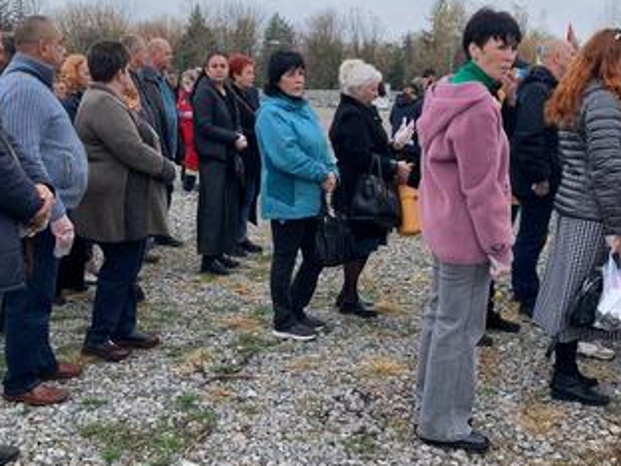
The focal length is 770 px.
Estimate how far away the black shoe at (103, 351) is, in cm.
555.1
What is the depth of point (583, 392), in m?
4.95
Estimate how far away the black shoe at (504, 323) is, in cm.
625.8
